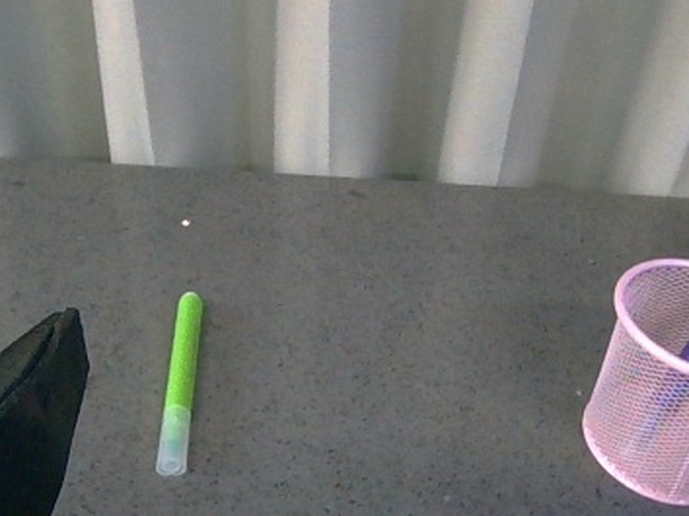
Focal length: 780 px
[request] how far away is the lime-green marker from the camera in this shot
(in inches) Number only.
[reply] 18
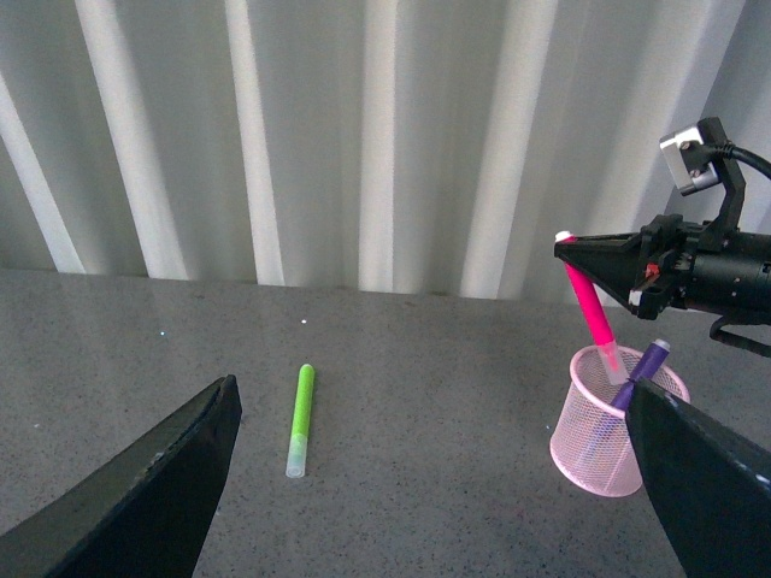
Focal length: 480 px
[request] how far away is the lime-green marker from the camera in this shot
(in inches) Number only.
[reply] 18
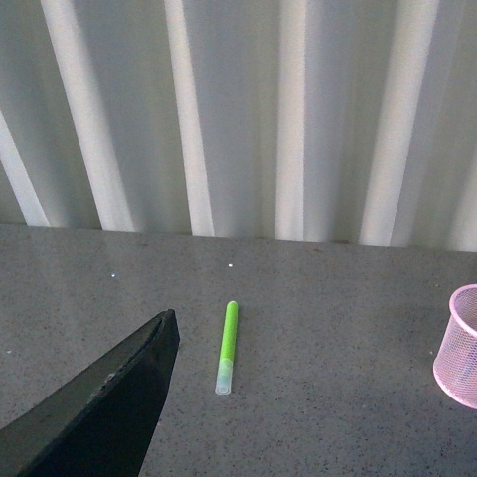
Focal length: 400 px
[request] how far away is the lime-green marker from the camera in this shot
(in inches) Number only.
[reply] 17
